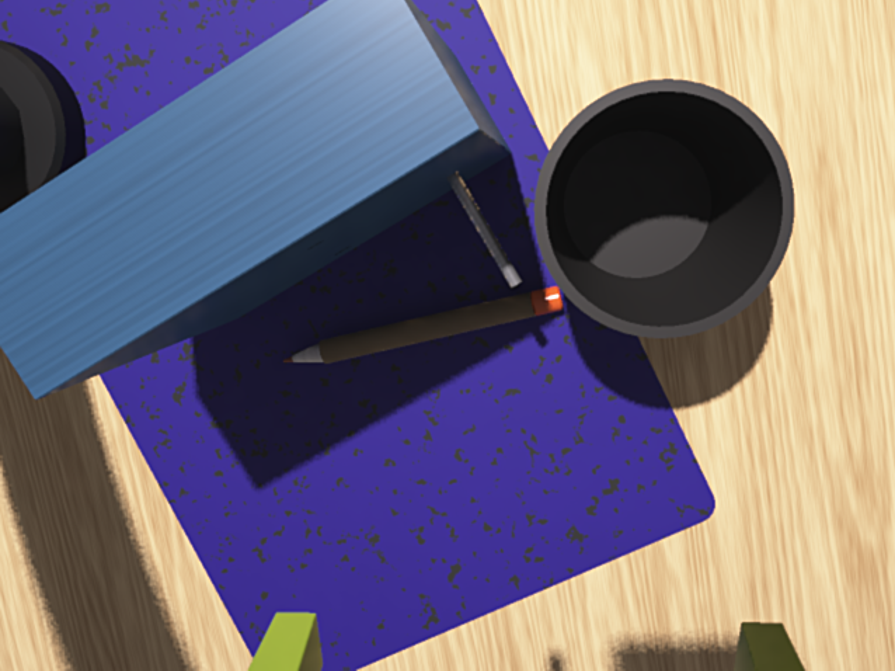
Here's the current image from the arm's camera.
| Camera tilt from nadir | 13° |
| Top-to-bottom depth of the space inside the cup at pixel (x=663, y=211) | 10 centimetres |
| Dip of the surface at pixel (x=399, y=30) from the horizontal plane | 0° |
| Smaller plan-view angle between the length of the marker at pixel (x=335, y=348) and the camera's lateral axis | 14° |
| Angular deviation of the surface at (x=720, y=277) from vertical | 3° |
